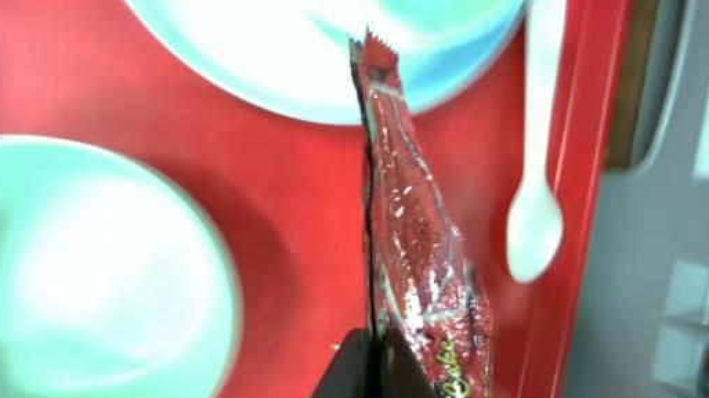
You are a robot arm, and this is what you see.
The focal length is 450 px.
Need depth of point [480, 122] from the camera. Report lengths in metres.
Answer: About 0.220 m.
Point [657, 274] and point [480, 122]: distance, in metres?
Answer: 0.111 m
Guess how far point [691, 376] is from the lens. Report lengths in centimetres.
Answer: Around 18.8 cm.
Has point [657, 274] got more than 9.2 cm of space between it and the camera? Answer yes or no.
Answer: Yes
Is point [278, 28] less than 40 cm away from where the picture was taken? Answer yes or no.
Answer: Yes
